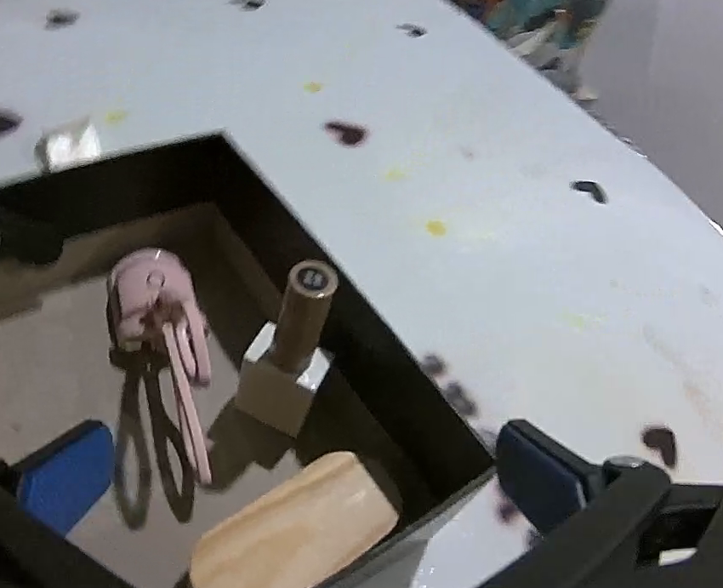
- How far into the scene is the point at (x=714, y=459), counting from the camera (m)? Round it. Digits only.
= 0.33
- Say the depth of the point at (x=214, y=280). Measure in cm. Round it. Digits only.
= 31
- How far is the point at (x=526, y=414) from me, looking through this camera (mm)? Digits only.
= 315
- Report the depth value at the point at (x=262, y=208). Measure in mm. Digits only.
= 282
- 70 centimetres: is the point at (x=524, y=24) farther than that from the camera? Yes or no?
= Yes
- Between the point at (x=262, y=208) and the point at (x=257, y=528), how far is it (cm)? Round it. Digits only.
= 14
